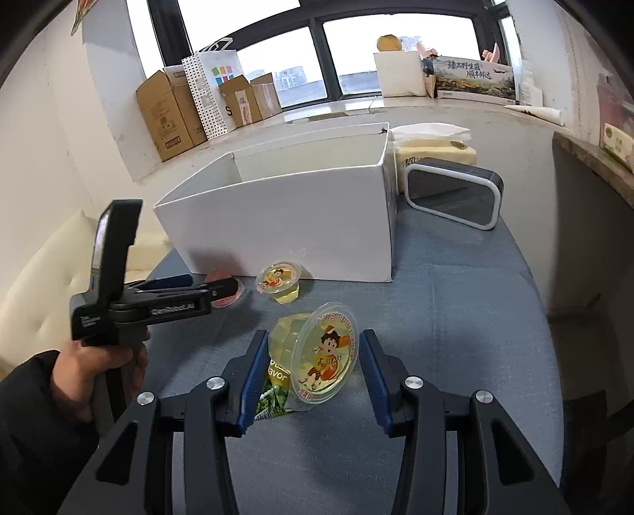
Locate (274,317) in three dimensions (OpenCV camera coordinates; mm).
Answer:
(-38, 44, 238)

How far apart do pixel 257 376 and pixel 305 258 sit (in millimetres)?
169

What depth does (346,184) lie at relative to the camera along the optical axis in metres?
0.17

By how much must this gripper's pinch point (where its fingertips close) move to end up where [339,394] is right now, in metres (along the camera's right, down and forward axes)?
(0.019, 0.055, 0.038)

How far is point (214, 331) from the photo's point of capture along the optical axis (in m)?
0.24

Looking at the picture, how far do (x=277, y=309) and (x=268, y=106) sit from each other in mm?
915

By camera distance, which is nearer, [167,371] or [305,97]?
[167,371]

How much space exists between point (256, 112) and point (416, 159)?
72.9 centimetres

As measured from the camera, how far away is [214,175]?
366mm

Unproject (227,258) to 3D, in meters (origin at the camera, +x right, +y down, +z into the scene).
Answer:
(-0.103, -0.018, 0.283)

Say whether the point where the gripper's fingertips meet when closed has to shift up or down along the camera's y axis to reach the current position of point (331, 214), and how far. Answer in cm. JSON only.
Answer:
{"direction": "up", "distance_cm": 8.6}

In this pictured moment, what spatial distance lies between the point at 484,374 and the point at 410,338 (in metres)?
0.07

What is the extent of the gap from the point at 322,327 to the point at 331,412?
9.7 centimetres

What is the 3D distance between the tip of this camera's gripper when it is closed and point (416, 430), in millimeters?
82

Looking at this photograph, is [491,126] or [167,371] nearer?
[167,371]

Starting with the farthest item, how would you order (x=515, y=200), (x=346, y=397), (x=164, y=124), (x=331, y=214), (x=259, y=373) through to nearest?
(x=164, y=124) > (x=515, y=200) > (x=331, y=214) > (x=346, y=397) > (x=259, y=373)

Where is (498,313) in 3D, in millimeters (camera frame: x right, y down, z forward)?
(169, 36, 173)

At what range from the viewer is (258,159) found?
390 millimetres

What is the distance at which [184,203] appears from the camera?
236 mm

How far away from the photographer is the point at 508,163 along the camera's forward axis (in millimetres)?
382

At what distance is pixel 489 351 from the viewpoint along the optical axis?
0.15m

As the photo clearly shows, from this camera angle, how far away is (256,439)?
5.94 inches

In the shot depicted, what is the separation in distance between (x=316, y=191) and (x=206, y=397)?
0.16m

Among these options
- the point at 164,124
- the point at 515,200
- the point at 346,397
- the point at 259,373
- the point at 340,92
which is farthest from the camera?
the point at 340,92

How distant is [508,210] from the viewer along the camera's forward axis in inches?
18.01

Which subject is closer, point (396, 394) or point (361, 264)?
point (396, 394)

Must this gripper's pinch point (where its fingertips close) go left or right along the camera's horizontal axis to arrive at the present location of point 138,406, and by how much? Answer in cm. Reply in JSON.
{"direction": "left", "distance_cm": 5.8}
